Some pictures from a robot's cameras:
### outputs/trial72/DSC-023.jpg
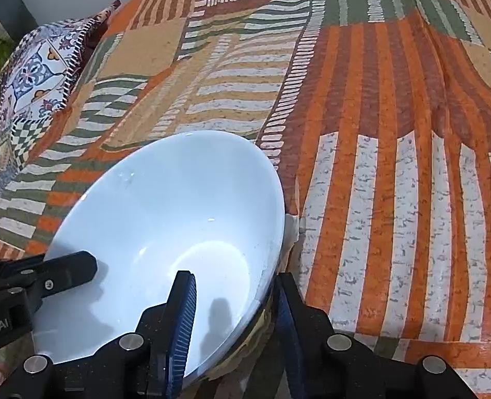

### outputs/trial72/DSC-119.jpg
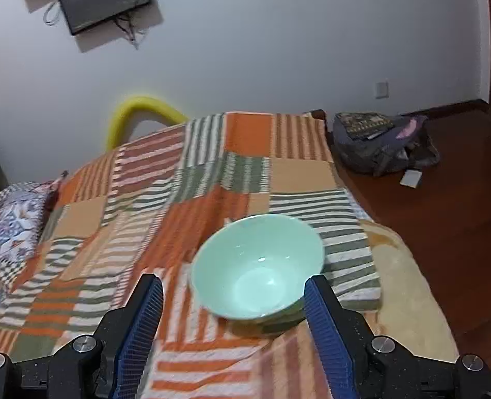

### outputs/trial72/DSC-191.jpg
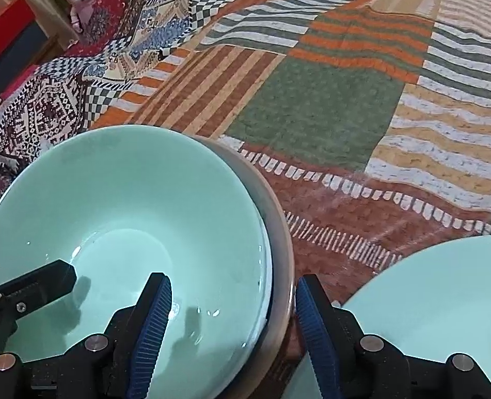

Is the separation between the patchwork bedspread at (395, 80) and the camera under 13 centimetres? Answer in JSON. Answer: {"answer": false}
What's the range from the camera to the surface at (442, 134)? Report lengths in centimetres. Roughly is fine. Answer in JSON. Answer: {"answer_cm": 18}
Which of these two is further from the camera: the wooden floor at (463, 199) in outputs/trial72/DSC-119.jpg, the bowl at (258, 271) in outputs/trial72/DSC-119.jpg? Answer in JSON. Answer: {"answer": "wooden floor"}
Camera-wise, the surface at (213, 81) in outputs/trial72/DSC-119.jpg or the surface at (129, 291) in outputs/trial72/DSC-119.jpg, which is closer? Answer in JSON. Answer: {"answer": "surface at (129, 291) in outputs/trial72/DSC-119.jpg"}
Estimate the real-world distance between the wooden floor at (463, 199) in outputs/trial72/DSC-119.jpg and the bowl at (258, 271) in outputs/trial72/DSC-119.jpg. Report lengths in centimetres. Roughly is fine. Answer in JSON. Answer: {"answer_cm": 121}
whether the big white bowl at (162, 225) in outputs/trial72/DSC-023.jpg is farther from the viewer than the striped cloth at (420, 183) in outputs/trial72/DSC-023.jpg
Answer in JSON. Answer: {"answer": true}
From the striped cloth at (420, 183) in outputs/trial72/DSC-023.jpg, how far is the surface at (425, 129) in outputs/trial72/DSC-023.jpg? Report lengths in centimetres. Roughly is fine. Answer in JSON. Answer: {"answer_cm": 4}
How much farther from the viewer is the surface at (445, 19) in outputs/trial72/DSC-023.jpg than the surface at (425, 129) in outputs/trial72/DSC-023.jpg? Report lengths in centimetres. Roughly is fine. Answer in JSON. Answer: {"answer_cm": 10}
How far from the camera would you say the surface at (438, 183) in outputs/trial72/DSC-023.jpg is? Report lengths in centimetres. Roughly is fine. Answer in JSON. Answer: {"answer_cm": 14}
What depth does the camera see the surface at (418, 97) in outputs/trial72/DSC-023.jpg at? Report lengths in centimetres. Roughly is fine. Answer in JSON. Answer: {"answer_cm": 18}
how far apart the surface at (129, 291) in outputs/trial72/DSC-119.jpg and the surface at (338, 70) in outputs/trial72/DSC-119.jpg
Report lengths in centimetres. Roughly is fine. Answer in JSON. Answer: {"answer_cm": 148}
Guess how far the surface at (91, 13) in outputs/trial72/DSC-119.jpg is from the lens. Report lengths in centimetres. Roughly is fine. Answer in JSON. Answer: {"answer_cm": 108}
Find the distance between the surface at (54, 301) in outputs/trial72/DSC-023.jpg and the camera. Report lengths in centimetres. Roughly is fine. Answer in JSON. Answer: {"answer_cm": 14}
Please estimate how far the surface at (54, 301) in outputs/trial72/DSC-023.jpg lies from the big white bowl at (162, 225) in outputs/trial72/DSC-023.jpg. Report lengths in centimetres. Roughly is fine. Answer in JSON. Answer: {"answer_cm": 8}
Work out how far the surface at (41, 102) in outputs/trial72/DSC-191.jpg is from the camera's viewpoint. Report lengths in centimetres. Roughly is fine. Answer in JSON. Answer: {"answer_cm": 53}
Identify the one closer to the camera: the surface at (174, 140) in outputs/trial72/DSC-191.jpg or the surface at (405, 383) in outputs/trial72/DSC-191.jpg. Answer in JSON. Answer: {"answer": "surface at (405, 383) in outputs/trial72/DSC-191.jpg"}
